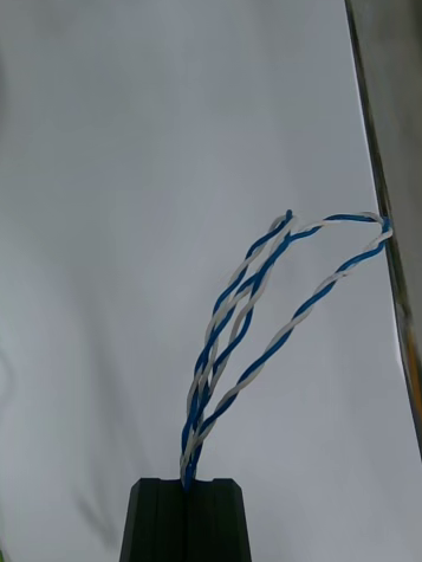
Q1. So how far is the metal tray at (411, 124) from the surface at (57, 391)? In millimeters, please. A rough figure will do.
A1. I'd say 136 millimetres.

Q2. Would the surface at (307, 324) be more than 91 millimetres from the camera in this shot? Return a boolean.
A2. true

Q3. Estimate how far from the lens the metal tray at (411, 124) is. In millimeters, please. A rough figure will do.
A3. About 130 millimetres from the camera.

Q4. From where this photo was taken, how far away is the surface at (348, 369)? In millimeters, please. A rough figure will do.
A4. Around 166 millimetres.

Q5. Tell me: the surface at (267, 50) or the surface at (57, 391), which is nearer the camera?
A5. The surface at (267, 50) is nearer the lens.

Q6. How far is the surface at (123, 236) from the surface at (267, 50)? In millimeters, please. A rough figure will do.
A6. That's roughly 69 millimetres.

